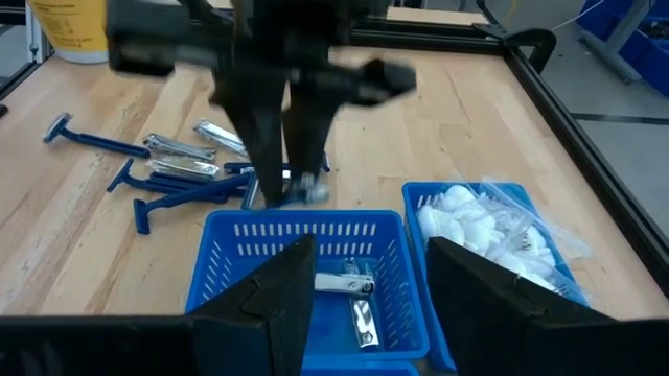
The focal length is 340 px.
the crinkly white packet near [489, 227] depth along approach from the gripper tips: 13 centimeters.
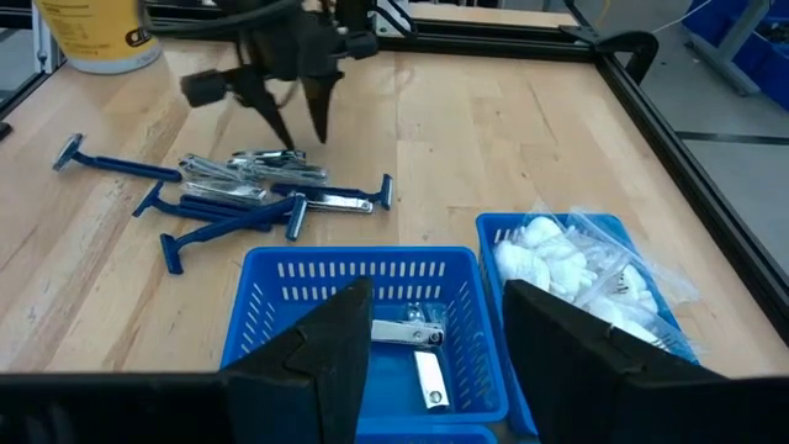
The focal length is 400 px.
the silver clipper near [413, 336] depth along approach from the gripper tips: 13 centimeters.
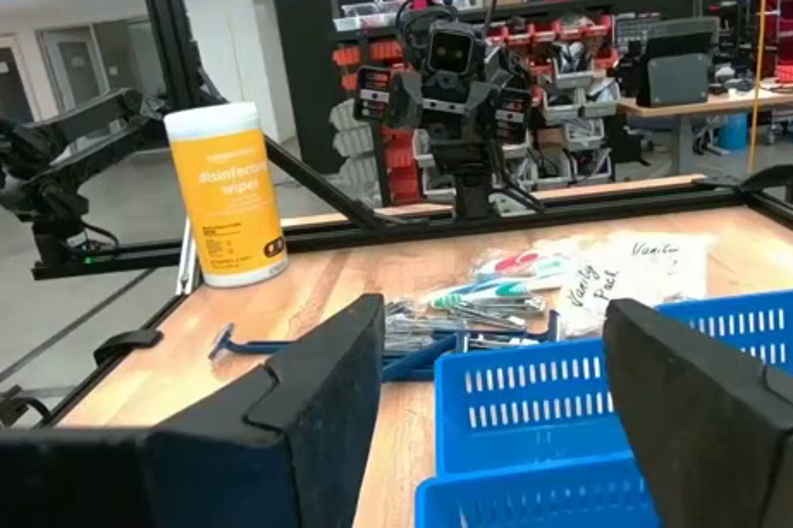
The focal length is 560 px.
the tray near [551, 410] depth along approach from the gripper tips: 20 centimeters.
